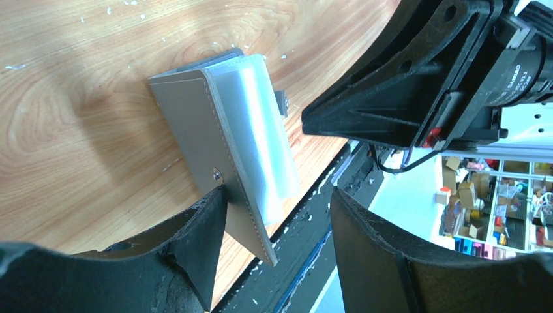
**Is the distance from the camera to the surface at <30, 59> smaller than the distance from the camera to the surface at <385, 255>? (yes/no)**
No

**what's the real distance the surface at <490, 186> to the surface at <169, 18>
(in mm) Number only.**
5426

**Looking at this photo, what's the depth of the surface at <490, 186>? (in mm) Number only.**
4398

